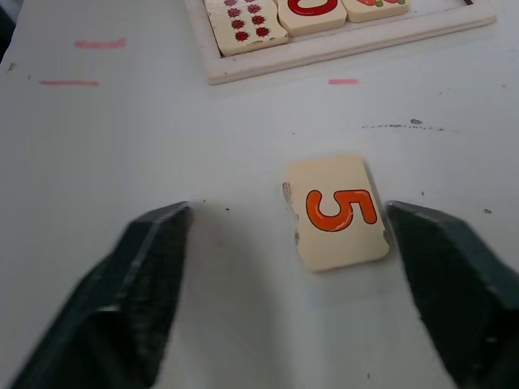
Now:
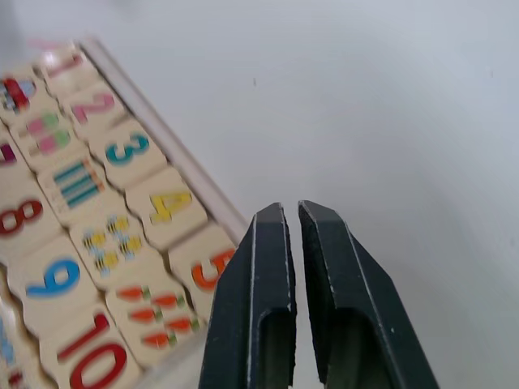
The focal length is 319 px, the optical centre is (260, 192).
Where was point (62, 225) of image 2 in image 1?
out of view
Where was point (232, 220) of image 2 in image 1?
out of view
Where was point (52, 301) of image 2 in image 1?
out of view
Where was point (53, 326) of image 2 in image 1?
out of view
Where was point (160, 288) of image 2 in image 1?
out of view
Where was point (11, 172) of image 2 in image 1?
out of view
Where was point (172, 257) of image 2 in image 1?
out of view
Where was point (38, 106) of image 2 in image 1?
out of view
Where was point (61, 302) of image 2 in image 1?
out of view
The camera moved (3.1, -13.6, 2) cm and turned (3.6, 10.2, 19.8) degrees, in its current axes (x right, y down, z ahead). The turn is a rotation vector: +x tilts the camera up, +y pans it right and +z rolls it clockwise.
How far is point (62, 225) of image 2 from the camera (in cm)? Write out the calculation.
In image 1: out of view, so can't triangulate
Estimated depth ~ 14.0 cm
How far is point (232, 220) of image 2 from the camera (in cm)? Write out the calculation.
In image 1: out of view, so can't triangulate
Estimated depth ~ 14.6 cm
